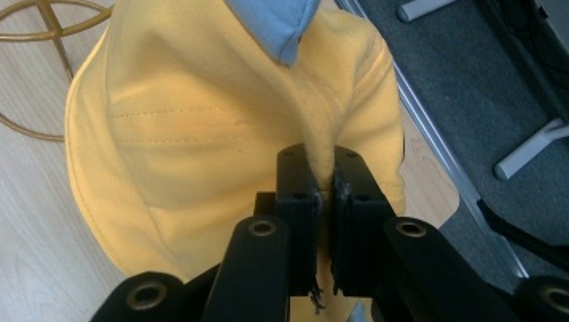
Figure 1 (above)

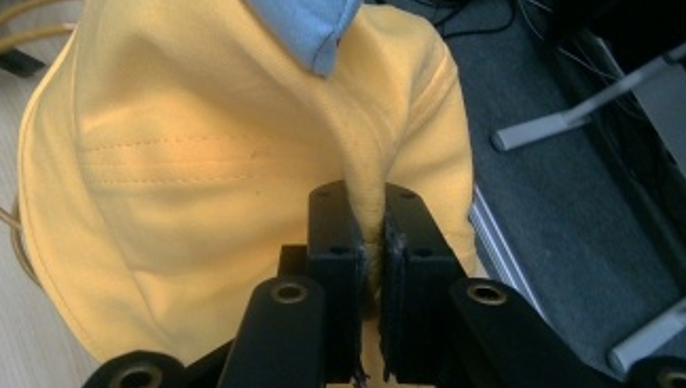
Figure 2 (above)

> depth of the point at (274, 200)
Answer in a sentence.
It's 133 mm away.
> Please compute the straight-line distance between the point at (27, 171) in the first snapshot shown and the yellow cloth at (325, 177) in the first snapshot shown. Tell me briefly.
336 mm or so.
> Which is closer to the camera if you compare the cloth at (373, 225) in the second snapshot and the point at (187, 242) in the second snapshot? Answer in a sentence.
The closer one is the cloth at (373, 225) in the second snapshot.
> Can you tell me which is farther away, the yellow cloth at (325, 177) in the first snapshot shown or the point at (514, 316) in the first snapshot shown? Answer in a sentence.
That's the yellow cloth at (325, 177) in the first snapshot shown.
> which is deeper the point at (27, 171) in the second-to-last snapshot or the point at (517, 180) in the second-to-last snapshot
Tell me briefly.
The point at (517, 180) in the second-to-last snapshot, by depth.
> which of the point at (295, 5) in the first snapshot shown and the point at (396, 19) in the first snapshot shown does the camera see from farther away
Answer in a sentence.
My answer is the point at (396, 19) in the first snapshot shown.
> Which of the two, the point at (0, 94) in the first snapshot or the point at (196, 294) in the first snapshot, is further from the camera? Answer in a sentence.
The point at (0, 94) in the first snapshot is the more distant one.
